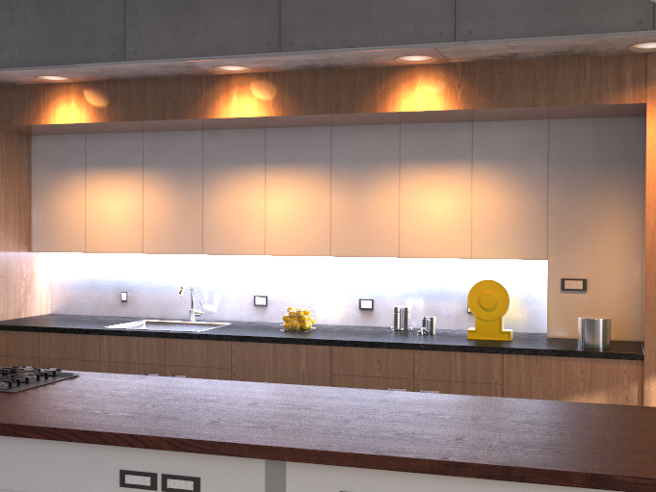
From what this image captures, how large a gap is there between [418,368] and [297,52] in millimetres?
1983

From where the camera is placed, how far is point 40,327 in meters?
5.96

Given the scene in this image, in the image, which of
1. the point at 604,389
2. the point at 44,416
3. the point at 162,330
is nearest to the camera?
the point at 44,416

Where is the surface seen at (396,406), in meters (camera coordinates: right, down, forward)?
(0.30, 0.69, 3.66)

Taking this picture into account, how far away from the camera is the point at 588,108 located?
16.1ft

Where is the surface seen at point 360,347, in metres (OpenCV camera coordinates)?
(0.20, 0.62, 5.21)

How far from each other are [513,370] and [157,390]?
2077 mm

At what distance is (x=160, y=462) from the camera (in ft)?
10.8

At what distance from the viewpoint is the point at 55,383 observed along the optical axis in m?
4.22

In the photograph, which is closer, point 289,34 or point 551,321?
point 289,34

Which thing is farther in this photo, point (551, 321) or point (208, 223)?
point (208, 223)

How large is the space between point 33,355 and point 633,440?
430 centimetres

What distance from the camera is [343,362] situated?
5.26 m

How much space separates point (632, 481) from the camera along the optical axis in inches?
103

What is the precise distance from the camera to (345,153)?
19.1 feet

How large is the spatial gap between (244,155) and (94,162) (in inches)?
47.9

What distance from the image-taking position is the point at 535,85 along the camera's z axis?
15.9 feet

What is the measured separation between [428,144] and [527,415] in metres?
2.54

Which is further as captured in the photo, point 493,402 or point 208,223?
point 208,223

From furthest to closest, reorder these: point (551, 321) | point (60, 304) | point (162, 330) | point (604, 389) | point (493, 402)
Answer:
point (60, 304) > point (162, 330) > point (551, 321) > point (604, 389) > point (493, 402)

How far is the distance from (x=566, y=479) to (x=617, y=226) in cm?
290

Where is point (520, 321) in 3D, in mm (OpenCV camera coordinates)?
(1292, 503, 5673)

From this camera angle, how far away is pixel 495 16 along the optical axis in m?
4.44
